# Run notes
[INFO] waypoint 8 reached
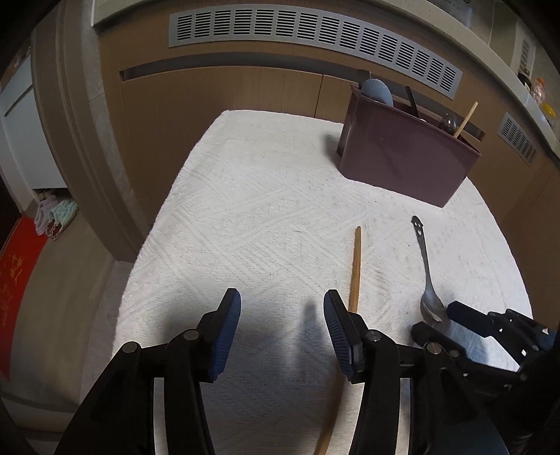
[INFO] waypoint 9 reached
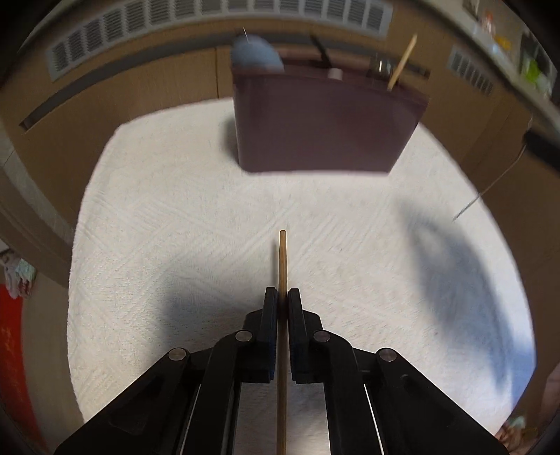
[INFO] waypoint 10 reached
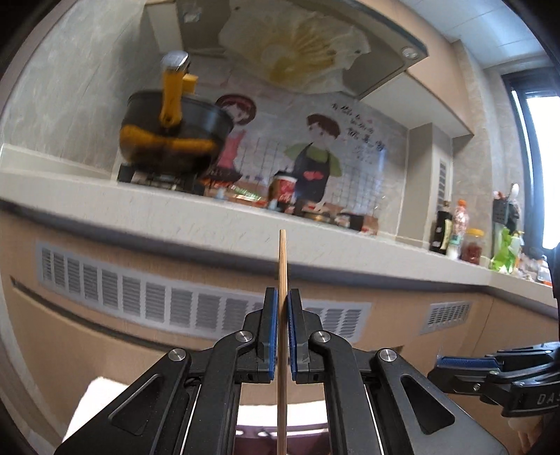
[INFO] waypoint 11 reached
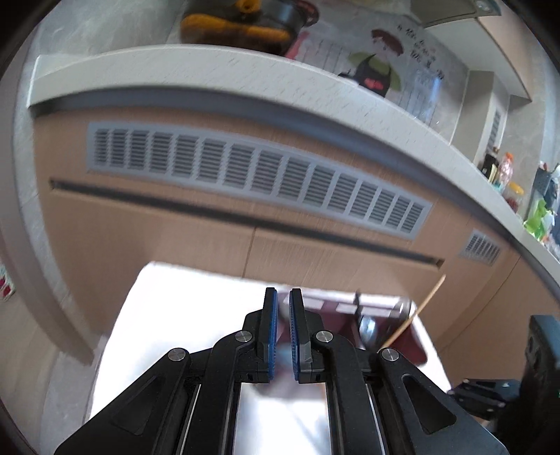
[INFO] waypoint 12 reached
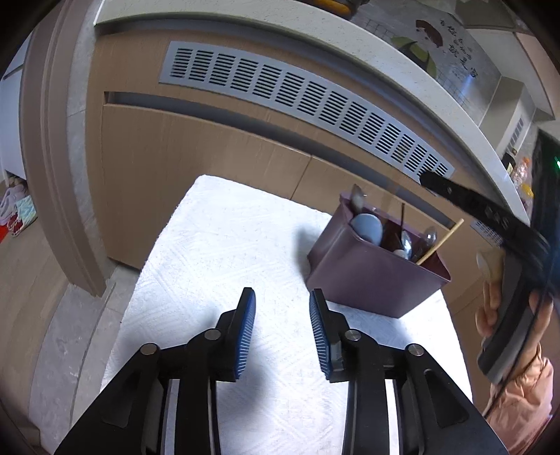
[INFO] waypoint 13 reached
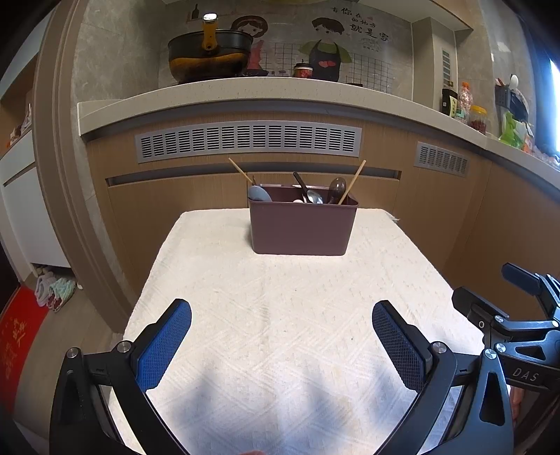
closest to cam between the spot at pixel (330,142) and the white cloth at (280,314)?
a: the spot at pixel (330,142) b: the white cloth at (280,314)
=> b
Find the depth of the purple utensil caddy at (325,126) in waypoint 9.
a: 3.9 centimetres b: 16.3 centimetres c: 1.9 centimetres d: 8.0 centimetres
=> b
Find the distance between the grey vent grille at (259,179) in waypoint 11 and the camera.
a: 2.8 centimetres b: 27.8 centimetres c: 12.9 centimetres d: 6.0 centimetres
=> b
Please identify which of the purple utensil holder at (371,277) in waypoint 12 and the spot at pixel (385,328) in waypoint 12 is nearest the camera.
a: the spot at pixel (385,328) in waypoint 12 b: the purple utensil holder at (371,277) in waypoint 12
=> b
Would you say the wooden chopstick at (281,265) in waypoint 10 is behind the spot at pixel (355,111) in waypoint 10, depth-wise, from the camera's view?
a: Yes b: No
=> b
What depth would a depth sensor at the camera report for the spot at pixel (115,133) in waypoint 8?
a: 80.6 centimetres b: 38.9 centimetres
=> b
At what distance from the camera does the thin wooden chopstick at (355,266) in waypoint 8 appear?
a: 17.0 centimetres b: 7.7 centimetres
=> a
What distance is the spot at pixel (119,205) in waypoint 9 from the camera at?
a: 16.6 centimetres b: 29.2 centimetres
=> a
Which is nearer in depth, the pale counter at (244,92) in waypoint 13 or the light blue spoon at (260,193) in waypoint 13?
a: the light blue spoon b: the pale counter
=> a
